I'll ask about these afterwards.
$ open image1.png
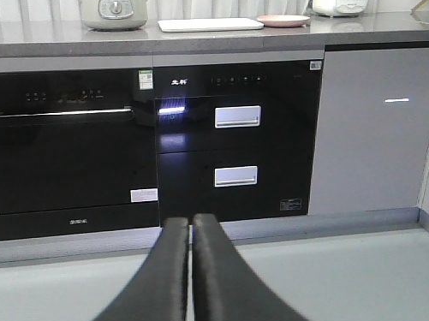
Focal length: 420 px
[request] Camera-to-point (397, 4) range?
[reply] 2.09 m, roughly.
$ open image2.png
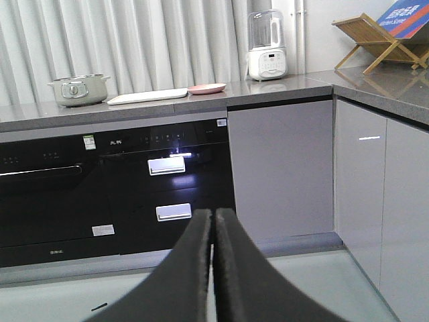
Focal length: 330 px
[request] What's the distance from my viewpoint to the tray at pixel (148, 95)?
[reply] I'd estimate 1.72 m.
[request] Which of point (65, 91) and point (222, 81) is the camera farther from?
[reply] Point (222, 81) is more distant.
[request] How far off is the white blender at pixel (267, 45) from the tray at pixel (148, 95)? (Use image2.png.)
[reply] Roughly 0.72 m in a straight line.
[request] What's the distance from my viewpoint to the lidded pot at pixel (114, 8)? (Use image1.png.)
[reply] Depth: 1.43 m.
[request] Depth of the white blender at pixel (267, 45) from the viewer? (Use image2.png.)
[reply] Approximately 1.87 m.
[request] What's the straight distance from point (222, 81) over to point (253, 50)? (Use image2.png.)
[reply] Approximately 0.31 m.
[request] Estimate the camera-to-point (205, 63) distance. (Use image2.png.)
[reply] Approximately 2.00 m.
